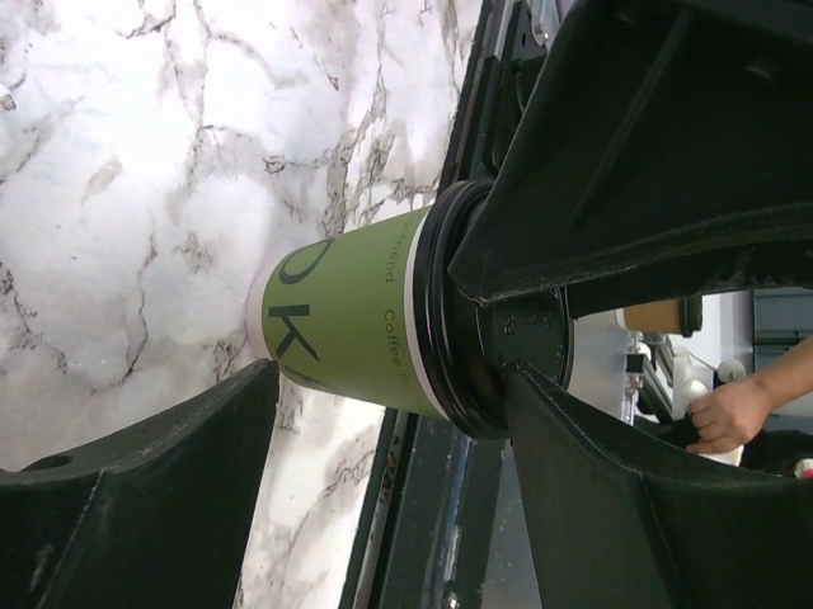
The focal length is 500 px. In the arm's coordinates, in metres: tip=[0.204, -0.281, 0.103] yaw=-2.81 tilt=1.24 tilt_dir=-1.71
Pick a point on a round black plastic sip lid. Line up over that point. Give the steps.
Round black plastic sip lid: at (470, 341)
Going straight down, the gripper lands at: (215, 373)
Offset right in the picture ≈ 0.007 m
Offset up in the picture ≈ 0.009 m
Picture right, in the arm's axes = (cos(yaw), sin(yaw)) = (cos(-2.81), sin(-2.81)) = (-0.946, -0.326)
Picture up, in the arm's axes = (-sin(yaw), cos(yaw)) = (0.326, -0.946)
Move = offset right × picture right + offset up × picture up = 0.007 × (-0.946, -0.326) + 0.009 × (0.326, -0.946) = (-0.004, -0.011) m
New position = tip + move = (0.204, -0.281) + (-0.004, -0.011) = (0.200, -0.292) m
Distance to move = √((-0.004)² + (-0.011)²) = 0.012 m
Already lined up (within 0.02 m)? 0.012 < 0.02, so yes
